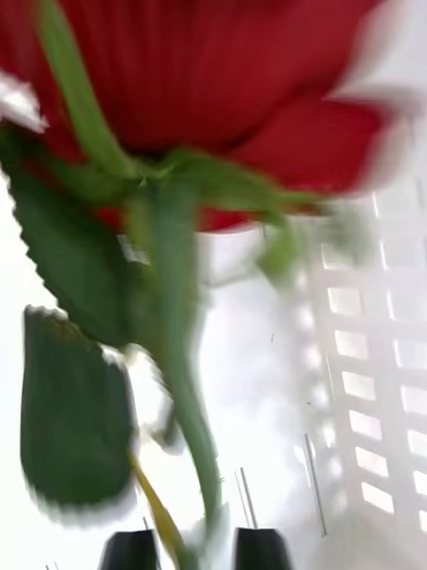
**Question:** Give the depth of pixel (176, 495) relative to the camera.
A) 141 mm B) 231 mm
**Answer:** B

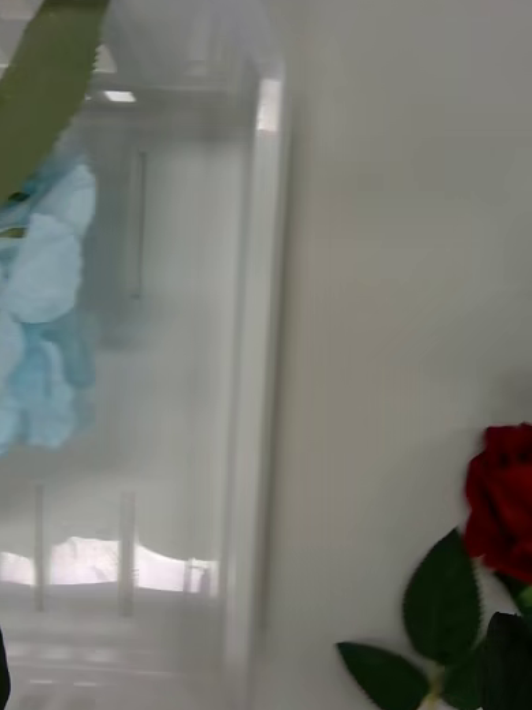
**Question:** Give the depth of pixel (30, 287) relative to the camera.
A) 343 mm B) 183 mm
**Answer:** B

